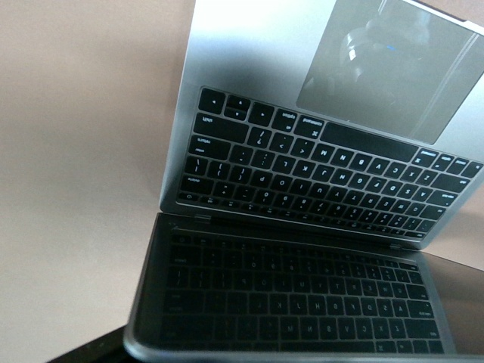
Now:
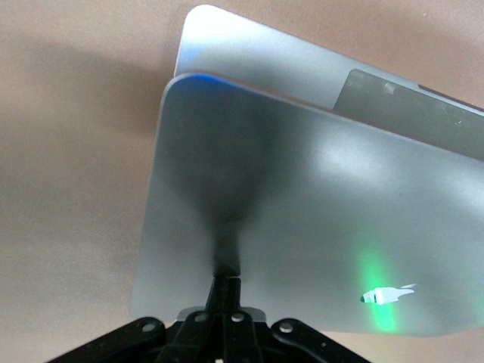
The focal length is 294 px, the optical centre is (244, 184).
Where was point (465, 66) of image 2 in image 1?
out of view
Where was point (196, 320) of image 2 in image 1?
on the gripper
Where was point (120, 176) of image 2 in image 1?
[153, 77]
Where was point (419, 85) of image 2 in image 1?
out of view
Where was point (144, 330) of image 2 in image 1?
on the gripper
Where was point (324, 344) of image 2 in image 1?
on the gripper
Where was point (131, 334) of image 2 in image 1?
on the gripper
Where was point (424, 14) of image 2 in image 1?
out of view
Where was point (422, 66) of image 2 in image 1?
out of view
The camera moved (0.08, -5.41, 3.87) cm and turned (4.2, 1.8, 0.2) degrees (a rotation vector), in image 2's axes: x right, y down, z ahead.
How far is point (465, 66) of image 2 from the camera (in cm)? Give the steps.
In image 1: out of view, so can't triangulate
Estimated depth: about 16.2 cm
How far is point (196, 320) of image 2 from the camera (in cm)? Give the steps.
In image 1: it moves with the camera, so can't triangulate
Estimated depth: about 11.5 cm
